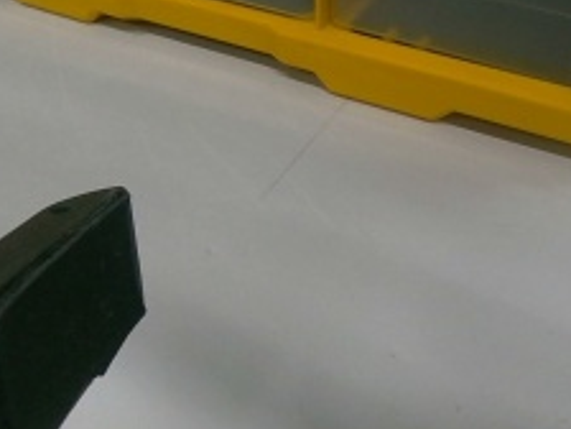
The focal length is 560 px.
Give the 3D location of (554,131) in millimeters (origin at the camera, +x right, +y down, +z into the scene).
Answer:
(104, -32, 201)

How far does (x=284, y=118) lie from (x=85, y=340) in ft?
0.562

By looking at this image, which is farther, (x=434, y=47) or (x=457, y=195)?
(x=434, y=47)

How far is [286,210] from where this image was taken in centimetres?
19.9

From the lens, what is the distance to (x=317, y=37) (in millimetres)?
236

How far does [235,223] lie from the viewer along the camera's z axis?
0.196m

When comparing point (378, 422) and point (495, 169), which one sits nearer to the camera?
point (378, 422)

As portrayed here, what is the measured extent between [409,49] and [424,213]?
0.075 m

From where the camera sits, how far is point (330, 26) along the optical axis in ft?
0.783

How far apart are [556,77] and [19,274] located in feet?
0.648

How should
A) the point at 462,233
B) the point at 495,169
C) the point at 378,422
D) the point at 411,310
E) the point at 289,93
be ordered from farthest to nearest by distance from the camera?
the point at 289,93, the point at 495,169, the point at 462,233, the point at 411,310, the point at 378,422

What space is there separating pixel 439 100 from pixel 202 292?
4.72 inches

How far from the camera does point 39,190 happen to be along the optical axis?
21.3 centimetres

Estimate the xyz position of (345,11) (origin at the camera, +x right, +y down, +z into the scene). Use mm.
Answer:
(26, -86, 231)

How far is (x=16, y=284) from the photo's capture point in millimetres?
66

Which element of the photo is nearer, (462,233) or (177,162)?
(462,233)

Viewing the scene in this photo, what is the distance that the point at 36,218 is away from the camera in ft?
0.266

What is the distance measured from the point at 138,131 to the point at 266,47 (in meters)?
0.068

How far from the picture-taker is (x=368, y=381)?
150mm

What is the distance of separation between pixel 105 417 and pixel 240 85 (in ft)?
0.512

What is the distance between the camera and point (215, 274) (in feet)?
0.592

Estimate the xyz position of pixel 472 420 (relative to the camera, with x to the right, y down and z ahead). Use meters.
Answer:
(0.049, 0.053, 0.140)

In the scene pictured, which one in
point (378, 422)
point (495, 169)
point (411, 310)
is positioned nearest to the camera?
point (378, 422)
